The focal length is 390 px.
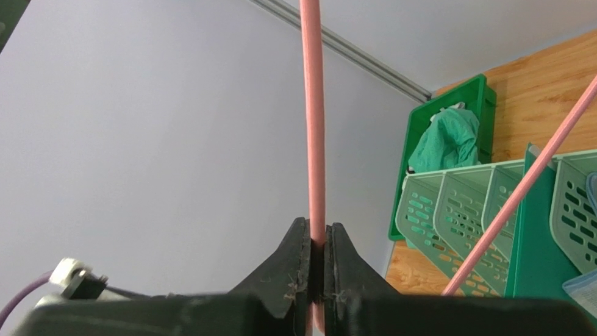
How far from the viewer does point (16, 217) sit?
75.2cm

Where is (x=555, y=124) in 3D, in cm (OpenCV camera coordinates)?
(48.6, -8.2, 71.2)

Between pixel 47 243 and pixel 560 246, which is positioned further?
pixel 47 243

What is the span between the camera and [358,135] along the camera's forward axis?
107.8 cm

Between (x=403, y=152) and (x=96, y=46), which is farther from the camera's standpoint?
(x=403, y=152)

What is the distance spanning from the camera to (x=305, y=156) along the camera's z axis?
1.00 m

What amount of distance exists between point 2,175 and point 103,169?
0.542 ft

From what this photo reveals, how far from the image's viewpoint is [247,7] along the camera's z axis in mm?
984

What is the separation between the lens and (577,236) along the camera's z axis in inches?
14.68

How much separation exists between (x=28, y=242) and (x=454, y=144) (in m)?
0.85

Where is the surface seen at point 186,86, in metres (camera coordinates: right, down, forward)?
(-0.250, -0.181, 0.905)

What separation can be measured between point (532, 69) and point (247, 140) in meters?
0.65

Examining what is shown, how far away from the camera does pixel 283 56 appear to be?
100.9cm

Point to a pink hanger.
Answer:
(311,100)

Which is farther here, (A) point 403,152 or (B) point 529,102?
(A) point 403,152

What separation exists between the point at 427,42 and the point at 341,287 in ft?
3.20

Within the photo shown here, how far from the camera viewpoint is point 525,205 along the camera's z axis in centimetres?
34.5

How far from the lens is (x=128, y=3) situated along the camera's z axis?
87.4 centimetres
